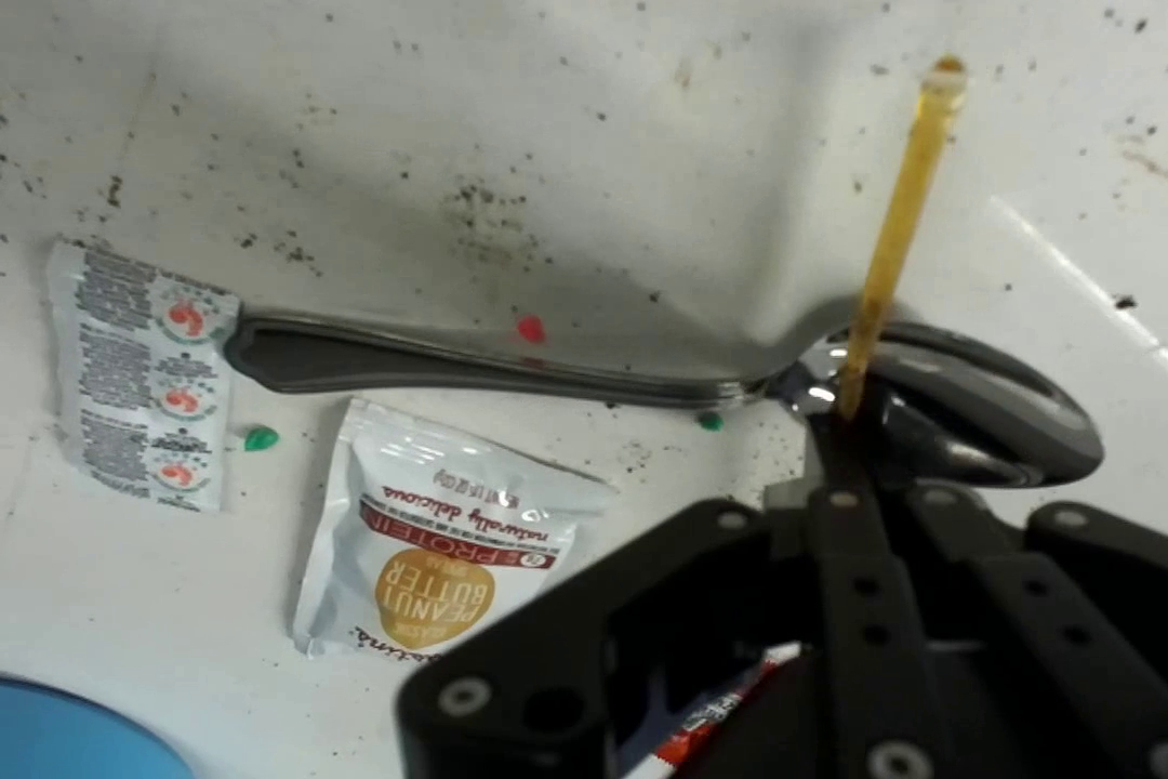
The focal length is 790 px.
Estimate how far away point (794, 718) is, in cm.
8.4
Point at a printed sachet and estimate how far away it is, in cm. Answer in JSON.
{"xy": [146, 379], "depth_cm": 18.8}
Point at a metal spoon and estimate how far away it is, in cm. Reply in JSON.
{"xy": [606, 383], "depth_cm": 18.4}
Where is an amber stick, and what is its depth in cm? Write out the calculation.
Location: (898, 236)
Edges: (835, 408), (954, 56)
Span in pixels = √((954 − 835)² + (408 − 56)²) = 372 px
Physical span ≈ 7.0 cm
Depth = focal length × physical span ÷ span in pixels = 790 × 7.0 ÷ 372 = 14.9 cm
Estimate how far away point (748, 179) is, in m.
0.156
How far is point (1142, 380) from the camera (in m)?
0.181
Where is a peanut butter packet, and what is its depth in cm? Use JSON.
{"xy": [438, 529], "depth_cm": 20.7}
